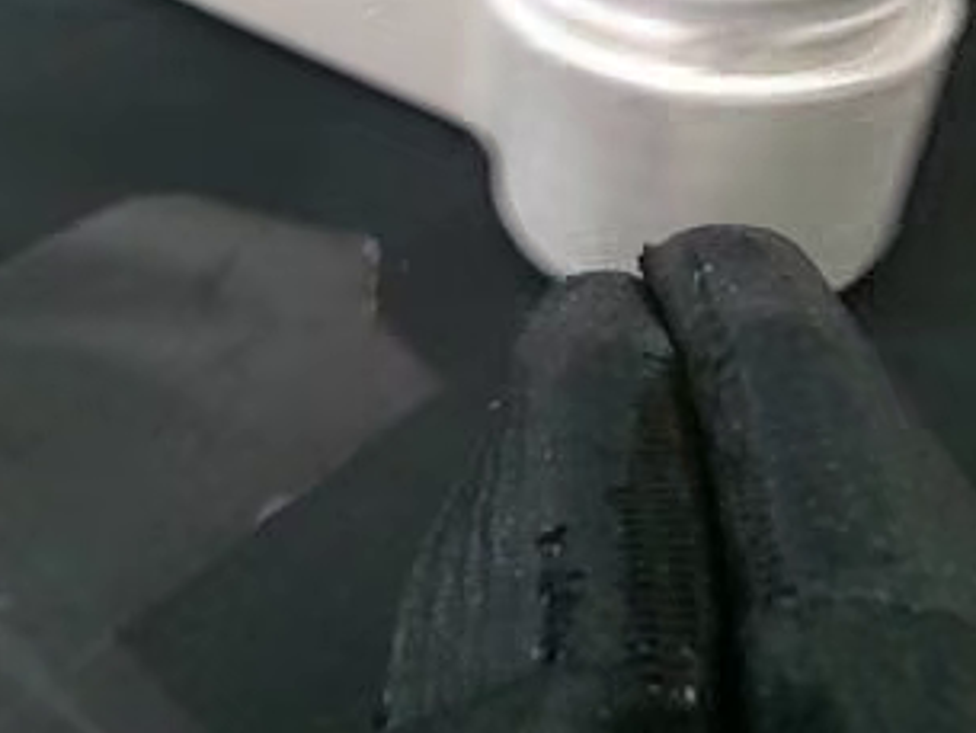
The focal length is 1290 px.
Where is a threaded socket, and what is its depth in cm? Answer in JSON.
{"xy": [731, 17], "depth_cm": 12.5}
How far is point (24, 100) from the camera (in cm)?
17.7
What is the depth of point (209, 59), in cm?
18.6
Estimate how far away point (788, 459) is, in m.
0.067
